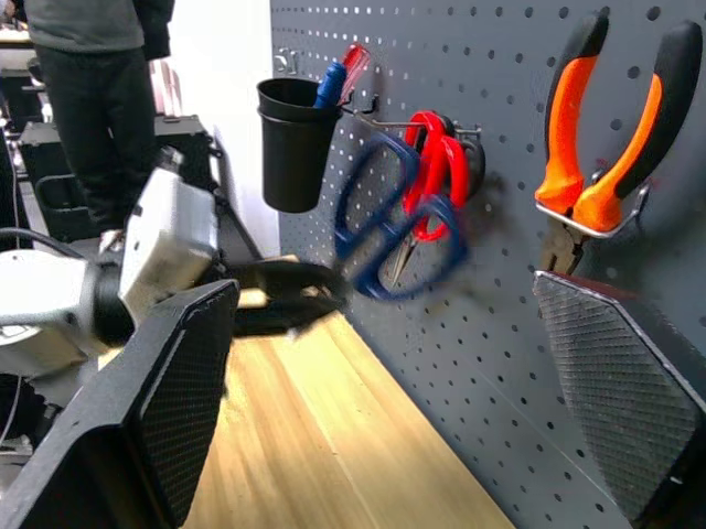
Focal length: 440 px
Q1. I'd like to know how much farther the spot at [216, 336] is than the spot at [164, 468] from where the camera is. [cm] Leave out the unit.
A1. 2.4

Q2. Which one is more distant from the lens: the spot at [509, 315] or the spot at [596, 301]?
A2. spot at [509, 315]

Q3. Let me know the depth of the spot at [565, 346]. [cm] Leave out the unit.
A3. 9.3

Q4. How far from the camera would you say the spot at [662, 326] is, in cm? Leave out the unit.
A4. 7.1

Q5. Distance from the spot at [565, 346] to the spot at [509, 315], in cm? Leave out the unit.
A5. 24.6

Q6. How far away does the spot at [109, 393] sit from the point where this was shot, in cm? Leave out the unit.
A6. 6.2

